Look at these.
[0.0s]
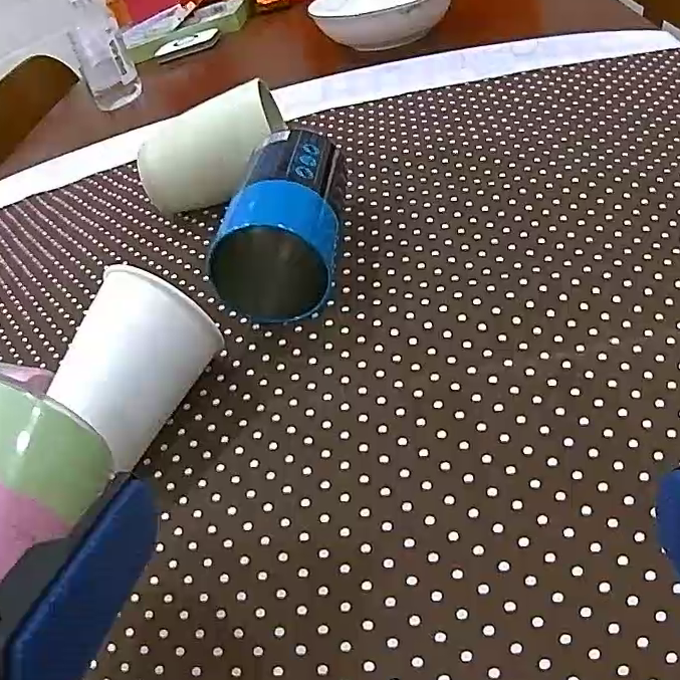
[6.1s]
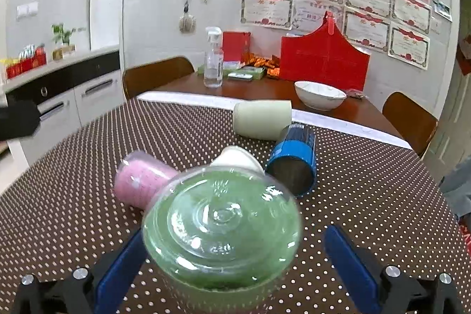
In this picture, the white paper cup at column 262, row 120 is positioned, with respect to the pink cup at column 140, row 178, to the right.
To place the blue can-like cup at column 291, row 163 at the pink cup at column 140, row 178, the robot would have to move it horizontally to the left in the image.
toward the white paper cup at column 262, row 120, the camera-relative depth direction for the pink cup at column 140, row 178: farther
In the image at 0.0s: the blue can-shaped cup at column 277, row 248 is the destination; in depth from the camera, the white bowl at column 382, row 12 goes closer
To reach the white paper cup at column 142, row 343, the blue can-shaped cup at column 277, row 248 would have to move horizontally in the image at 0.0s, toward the left.
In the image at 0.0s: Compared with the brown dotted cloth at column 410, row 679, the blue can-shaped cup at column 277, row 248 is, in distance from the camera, farther.
